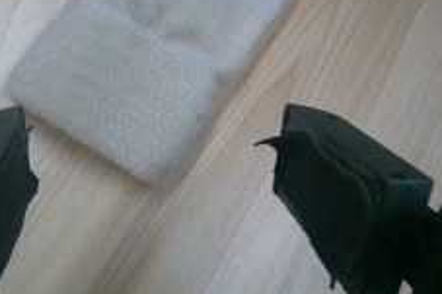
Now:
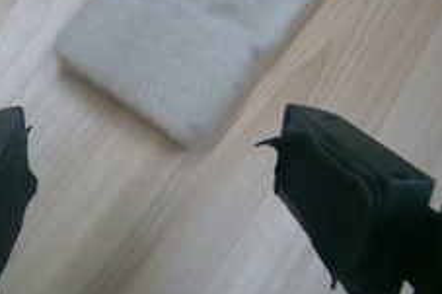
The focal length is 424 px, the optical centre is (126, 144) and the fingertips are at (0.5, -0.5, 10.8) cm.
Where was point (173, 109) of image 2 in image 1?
[134, 148]
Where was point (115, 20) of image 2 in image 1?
[69, 54]
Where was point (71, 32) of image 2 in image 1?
[22, 70]
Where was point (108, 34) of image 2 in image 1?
[61, 70]
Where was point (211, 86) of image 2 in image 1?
[173, 120]
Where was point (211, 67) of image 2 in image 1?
[172, 99]
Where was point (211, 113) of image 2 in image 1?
[174, 149]
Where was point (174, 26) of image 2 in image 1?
[131, 57]
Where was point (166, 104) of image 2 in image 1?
[126, 143]
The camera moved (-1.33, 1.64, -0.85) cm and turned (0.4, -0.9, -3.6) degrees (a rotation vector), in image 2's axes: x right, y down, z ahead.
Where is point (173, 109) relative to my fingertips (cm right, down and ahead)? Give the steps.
Match in image 1: (134, 148)
Lens distortion: small
Without the rotation = (134, 148) rotated by (-0.4, 0.9, 3.6) degrees = (140, 152)
Parallax in y = 152 − 109 = 43 px
Pixels from centre = 152 − 144 = 8 px
Depth = (focal length × move down − pixels from centre × move ahead) / parallax = (424 × 1.64 − 8 × (-0.85)) / 43 = (695.36 − (-6.8)) / 43 = 702.16 / 43 = 16.3 cm
Right of the camera = (x − centre x) × depth / focal length = (173 − 126) × 16.3 / 424 = 1.8 cm
Down from the camera = (y − centre y) × depth / focal length = (109 − 144) × 16.3 / 424 = -1.3 cm
Offset = (right, down, depth) − fingertips = (1.8, -1.3, 16.3) − (0.5, -0.5, 10.8) = (1.3, -0.8, 5.5) cm
Between the fingers? no
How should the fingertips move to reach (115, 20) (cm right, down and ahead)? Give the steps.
Match in image 1: (69, 54)
Lens distortion: small
Without the rotation = (69, 54) rotated by (-0.4, 0.9, 3.6) degrees = (81, 54)
Parallax in x = 81 − 115 = -34 px
Pixels from centre = 81 − 126 = -45 px
Depth = (focal length × move right − pixels from centre × move ahead) / parallax = (424 × (-1.33) − (-45) × (-0.85)) / (-34) = (-563.92 − 38.25) / (-34) = -602.17 / (-34) = 17.7 cm
Right of the camera = (x − centre x) × depth / focal length = (115 − 126) × 17.7 / 424 = -0.5 cm
Down from the camera = (y − centre y) × depth / focal length = (20 − 144) × 17.7 / 424 = -5.2 cm
Offset = (right, down, depth) − fingertips = (-0.5, -5.2, 17.7) − (0.5, -0.5, 10.8) = (-1.0, -4.7, 6.9) cm
Between the fingers? no
